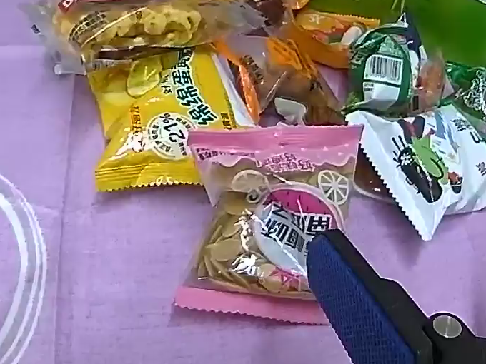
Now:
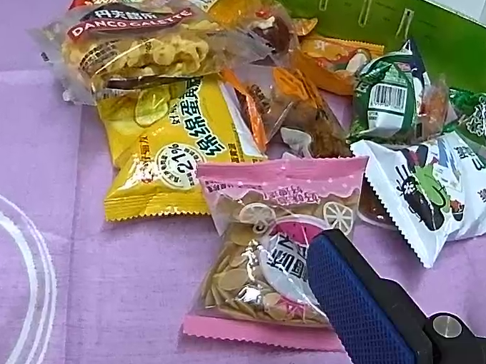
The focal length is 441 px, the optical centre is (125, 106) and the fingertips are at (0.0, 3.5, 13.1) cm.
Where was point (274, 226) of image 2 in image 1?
[267, 195]
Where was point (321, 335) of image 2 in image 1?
[318, 308]
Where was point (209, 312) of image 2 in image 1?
[202, 283]
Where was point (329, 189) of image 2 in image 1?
[323, 157]
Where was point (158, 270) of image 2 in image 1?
[150, 242]
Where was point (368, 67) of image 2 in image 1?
[363, 38]
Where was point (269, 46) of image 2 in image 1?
[263, 16]
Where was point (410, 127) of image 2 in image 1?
[407, 99]
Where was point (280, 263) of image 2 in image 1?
[275, 233]
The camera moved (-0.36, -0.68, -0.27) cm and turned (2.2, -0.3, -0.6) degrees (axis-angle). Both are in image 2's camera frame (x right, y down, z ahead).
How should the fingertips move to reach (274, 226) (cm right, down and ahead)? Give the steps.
In image 1: (267, 195)
Lens distortion: too large to triangulate
Depth: about 16.4 cm
Right of the camera: about 5.9 cm
Down from the camera: about 4.8 cm
From the fingertips = (right, down, depth) - fingertips = (5.9, 4.8, 16.4) - (0.0, 3.5, 13.1) = (5.9, 1.3, 3.3) cm
If I closed now, would that point be between the fingertips? no
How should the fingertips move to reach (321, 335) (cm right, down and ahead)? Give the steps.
In image 1: (318, 308)
Lens distortion: too large to triangulate
Depth: about 15.7 cm
Right of the camera: about 8.4 cm
Down from the camera: about 9.8 cm
From the fingertips = (right, down, depth) - fingertips = (8.4, 9.8, 15.7) - (0.0, 3.5, 13.1) = (8.4, 6.3, 2.6) cm
If I closed now, would that point be between the fingertips? no
